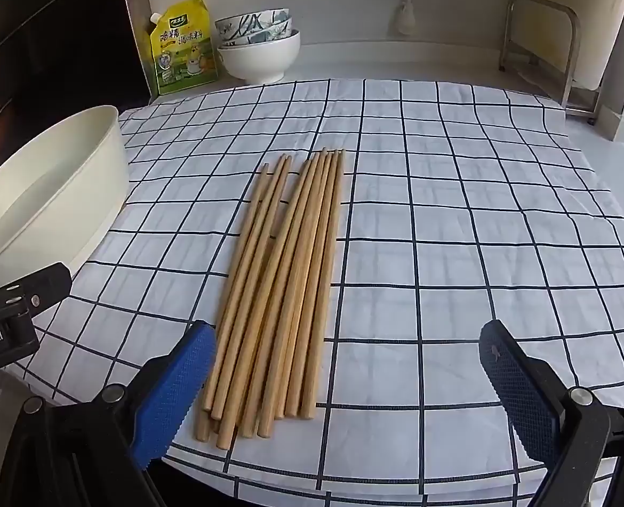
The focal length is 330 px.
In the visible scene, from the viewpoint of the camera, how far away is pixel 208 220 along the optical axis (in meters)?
0.261

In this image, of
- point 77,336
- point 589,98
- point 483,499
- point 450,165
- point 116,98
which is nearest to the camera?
point 483,499

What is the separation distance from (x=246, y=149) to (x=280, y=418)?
0.887 feet

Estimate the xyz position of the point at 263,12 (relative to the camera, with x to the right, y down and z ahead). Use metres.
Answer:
(-0.079, -0.335, 0.366)

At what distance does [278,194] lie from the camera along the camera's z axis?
26.3 centimetres

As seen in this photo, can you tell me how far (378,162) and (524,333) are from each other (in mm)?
194

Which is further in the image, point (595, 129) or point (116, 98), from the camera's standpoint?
point (116, 98)

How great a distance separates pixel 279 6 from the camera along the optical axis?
17.86 inches

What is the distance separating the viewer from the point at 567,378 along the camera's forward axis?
135 millimetres

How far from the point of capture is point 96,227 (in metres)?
0.241

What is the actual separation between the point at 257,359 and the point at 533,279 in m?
0.183

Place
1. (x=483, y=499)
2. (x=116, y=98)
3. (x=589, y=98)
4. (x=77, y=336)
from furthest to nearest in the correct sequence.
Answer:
(x=116, y=98), (x=589, y=98), (x=77, y=336), (x=483, y=499)

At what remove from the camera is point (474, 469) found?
11.8cm

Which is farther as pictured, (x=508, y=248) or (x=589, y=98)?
(x=589, y=98)

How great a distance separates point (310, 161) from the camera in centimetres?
28.8

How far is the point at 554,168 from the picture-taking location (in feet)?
0.848

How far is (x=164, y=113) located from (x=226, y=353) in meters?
0.416

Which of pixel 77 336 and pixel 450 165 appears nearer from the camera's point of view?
pixel 77 336

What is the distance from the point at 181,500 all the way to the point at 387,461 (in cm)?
11.1

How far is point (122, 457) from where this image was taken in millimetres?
49

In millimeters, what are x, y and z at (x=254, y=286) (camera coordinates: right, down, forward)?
(-36, 21, 202)

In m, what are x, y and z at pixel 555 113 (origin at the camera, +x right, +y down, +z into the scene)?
(0.303, -0.177, 0.301)

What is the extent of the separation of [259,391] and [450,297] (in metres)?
0.124
